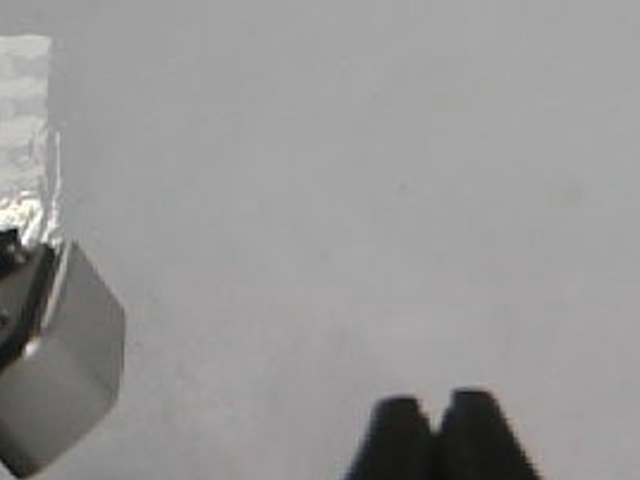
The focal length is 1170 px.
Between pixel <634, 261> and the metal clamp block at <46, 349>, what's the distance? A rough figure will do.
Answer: ~18 centimetres
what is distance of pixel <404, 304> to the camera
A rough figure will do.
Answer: ~39 centimetres
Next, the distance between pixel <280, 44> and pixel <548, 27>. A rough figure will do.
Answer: ~14 centimetres
